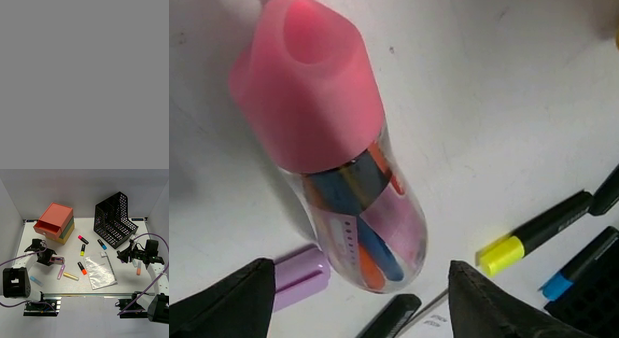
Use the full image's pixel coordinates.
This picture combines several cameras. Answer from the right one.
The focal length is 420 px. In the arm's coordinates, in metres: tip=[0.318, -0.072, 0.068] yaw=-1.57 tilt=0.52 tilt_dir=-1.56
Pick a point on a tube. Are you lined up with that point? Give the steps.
Tube: pixel (331, 165)
Going straight down, the gripper lands at: (335, 230)
Error right in the picture ≈ 0.000 m
Error up in the picture ≈ 0.037 m
Picture right, in the arm's axes = (cos(yaw), sin(yaw)) = (cos(-1.57), sin(-1.57)) = (0.001, -1.000)
Picture up, in the arm's axes = (-sin(yaw), cos(yaw)) = (1.000, 0.001)
Move = error right * picture right + error up * picture up = 0.000 * (0.001, -1.000) + 0.037 * (1.000, 0.001) = (0.037, 0.000) m
Goal = tip + move = (0.318, -0.072) + (0.037, 0.000) = (0.355, -0.072) m
Length of the move = sqrt(0.037^2 + 0.000^2) = 0.037 m
Lined up (within 0.02 m)? 0.037 >= 0.02, so no
